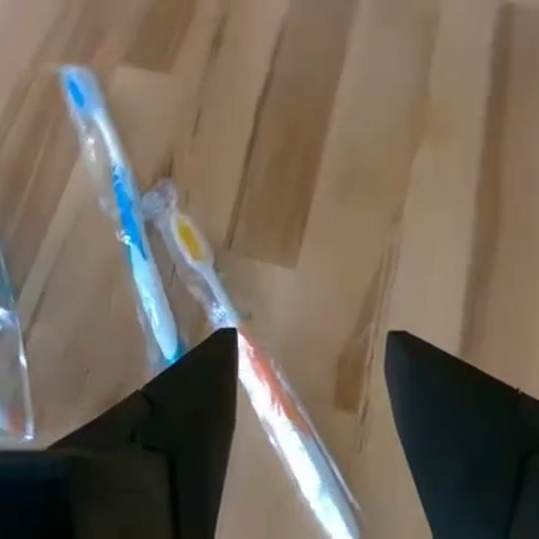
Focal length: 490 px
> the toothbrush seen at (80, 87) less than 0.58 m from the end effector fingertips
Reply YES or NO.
YES
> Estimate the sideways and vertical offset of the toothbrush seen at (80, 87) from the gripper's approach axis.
0.119 m left; 0.062 m up
